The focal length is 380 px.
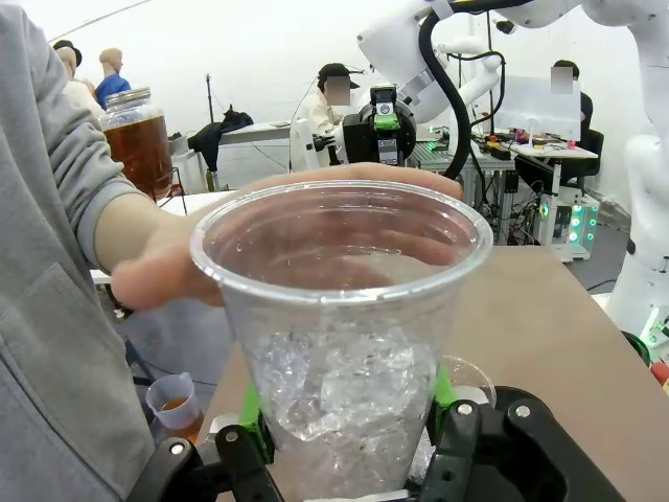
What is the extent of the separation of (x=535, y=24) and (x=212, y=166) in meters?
2.77

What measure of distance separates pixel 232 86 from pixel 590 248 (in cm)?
352.8

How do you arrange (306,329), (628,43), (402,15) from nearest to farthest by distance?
(306,329)
(402,15)
(628,43)

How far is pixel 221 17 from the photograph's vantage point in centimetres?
309.2

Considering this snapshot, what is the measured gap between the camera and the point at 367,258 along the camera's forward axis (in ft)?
0.47

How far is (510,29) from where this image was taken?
205.1 cm

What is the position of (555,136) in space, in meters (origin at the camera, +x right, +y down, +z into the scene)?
(1.365, -0.753, 2.001)

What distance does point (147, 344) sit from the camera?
6.317 ft

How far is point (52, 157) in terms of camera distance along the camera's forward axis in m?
0.30

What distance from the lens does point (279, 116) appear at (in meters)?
3.57

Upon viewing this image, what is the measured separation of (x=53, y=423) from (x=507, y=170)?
7.667 ft

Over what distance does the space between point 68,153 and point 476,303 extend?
59.0 cm

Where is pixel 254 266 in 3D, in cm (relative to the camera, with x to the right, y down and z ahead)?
(-2.7, 0.3, 12.5)

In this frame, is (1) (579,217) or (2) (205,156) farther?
(2) (205,156)

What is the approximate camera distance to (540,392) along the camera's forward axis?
1.299 ft

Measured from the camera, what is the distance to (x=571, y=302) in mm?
552

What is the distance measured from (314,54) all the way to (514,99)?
6.802 ft

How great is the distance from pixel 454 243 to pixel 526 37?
4091 mm

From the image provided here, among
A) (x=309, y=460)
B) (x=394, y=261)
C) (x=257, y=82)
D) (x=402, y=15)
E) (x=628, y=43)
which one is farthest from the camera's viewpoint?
(x=257, y=82)

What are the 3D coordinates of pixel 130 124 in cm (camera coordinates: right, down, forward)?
(-42.8, -27.5, 67.4)

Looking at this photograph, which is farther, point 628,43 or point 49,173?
point 628,43

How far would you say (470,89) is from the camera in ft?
6.21
